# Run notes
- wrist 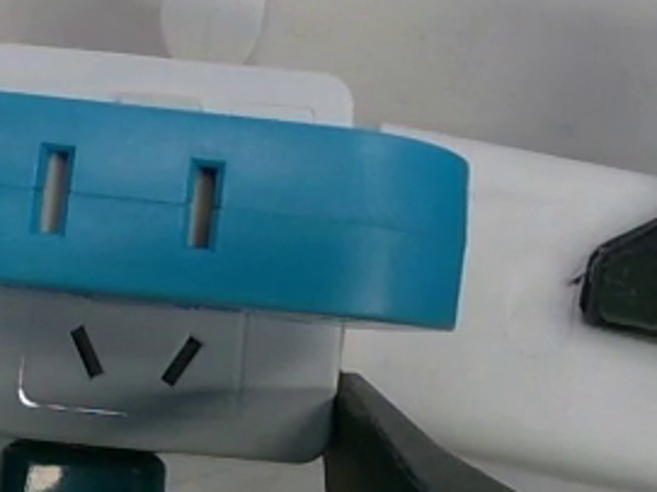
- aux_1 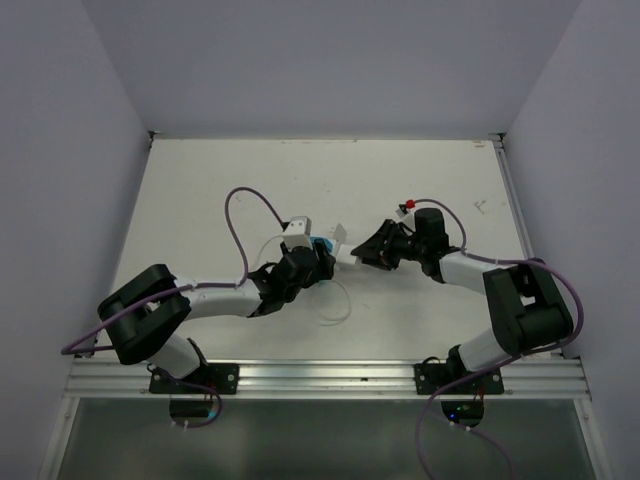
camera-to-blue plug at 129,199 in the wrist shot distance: 9.3cm
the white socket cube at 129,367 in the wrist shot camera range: 13.0cm
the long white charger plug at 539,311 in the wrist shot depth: 16.2cm
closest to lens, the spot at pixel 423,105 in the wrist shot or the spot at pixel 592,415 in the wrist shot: the spot at pixel 592,415 in the wrist shot
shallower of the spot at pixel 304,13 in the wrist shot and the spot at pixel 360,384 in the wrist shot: the spot at pixel 360,384 in the wrist shot
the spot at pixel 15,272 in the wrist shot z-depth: 9.0cm
